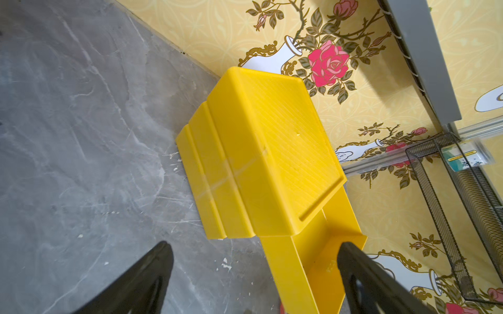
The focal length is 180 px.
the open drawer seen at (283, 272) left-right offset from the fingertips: 39mm to the right
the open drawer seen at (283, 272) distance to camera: 222mm
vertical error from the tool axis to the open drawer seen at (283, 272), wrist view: 139mm down
